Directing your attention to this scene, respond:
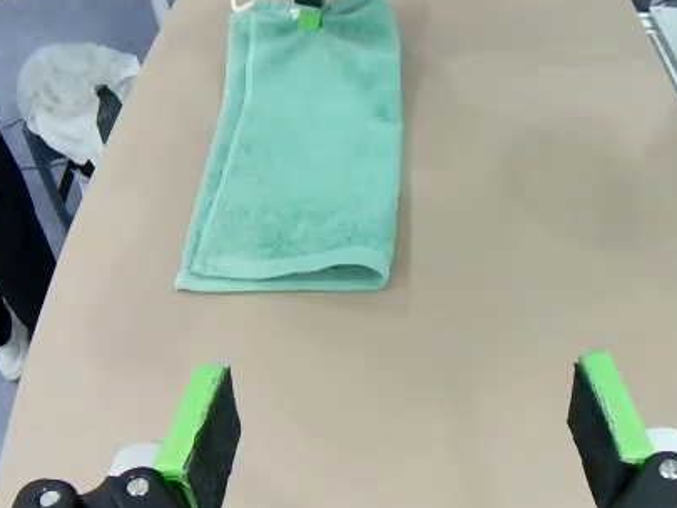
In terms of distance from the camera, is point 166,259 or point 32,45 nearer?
point 166,259

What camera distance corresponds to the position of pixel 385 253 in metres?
0.48

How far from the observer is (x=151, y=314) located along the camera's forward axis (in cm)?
47.2

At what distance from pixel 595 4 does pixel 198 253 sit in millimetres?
555

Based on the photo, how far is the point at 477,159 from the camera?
0.53 m

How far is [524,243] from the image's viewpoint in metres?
0.47

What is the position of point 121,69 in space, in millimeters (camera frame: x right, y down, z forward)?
(-551, -449, 1406)

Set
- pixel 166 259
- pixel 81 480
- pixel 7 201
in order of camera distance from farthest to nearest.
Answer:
pixel 7 201 > pixel 166 259 > pixel 81 480

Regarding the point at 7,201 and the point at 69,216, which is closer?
the point at 7,201

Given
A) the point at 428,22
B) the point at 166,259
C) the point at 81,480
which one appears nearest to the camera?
the point at 81,480

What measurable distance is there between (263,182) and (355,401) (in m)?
0.22

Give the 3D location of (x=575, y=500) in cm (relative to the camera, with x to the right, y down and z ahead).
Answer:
(15.0, 16.4, 35.3)

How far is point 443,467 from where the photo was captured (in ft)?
1.25

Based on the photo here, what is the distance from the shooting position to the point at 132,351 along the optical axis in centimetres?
45.5

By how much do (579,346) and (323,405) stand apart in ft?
0.62

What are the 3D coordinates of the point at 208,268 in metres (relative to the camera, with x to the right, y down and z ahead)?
(-0.107, 0.012, 0.490)

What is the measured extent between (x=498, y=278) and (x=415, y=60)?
11.04 inches

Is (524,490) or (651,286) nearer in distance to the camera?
(524,490)

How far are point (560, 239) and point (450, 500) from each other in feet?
0.75

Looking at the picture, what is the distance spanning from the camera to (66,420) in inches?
16.76

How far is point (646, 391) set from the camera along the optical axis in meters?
0.39

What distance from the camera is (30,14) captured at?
8.410 ft

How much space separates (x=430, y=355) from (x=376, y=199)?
0.15 meters
